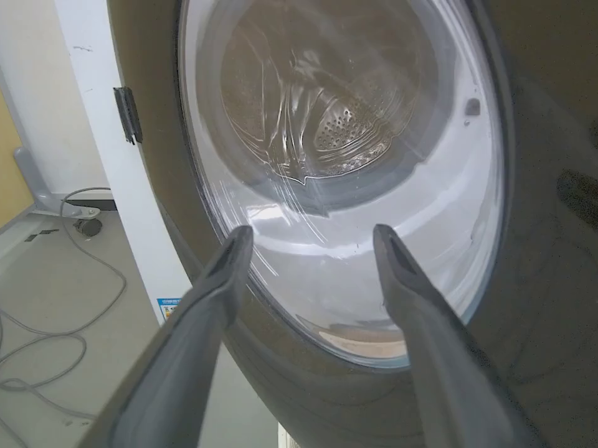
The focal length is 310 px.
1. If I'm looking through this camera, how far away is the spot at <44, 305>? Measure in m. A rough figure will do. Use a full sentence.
The distance from the camera to the spot at <44, 305> is 0.74 metres.
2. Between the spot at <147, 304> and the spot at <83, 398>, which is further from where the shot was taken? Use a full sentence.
Given the spot at <83, 398> and the spot at <147, 304>, the farther one from the lens is the spot at <147, 304>.
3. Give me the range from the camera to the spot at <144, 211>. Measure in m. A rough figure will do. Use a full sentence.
The spot at <144, 211> appears at a camera distance of 0.46 metres.
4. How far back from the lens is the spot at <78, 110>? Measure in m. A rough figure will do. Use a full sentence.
From the viewpoint of this photo, the spot at <78, 110> is 0.88 metres away.
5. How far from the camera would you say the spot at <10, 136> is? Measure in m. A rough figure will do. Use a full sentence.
The picture puts the spot at <10, 136> at a depth of 0.86 metres.
